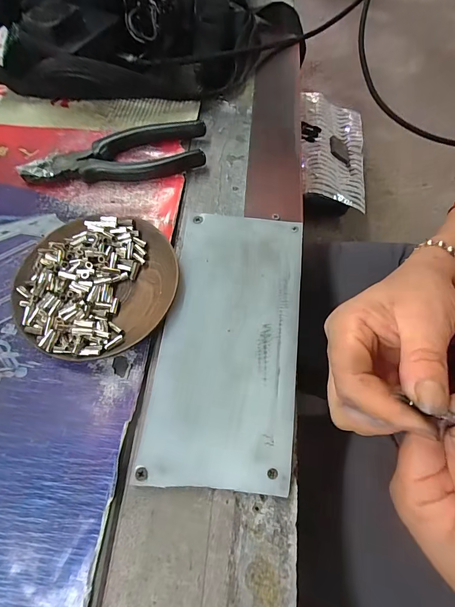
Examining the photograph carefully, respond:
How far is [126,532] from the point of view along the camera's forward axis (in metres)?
0.197

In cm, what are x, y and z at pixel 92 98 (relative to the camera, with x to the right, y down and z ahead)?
(-13.9, -21.1, 34.9)

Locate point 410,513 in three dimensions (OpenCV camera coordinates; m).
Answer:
(0.097, 0.112, 0.181)

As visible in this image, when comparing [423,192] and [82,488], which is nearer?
[82,488]

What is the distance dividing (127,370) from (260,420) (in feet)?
0.314

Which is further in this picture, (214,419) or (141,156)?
(141,156)

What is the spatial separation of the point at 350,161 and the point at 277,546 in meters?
1.126

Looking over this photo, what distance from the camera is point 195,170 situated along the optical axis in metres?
0.311

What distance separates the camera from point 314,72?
4.431 feet

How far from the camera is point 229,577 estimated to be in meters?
0.187

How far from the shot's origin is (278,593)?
18.4cm

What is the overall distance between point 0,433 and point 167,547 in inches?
5.02

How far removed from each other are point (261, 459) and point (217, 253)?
149mm

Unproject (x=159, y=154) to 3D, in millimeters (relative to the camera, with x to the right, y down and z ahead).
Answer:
(-65, -142, 326)

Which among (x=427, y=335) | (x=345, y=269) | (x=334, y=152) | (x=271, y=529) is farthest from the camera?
(x=334, y=152)

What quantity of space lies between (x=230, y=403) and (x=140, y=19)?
1.215 ft

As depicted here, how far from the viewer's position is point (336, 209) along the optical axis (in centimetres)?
104.1

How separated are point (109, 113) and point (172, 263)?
0.658 feet

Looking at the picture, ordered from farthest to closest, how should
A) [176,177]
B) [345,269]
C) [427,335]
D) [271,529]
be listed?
[345,269] → [176,177] → [271,529] → [427,335]

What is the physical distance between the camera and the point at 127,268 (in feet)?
0.855

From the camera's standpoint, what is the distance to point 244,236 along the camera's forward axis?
274mm

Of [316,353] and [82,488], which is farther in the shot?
[316,353]

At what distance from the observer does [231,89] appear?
14.18 inches
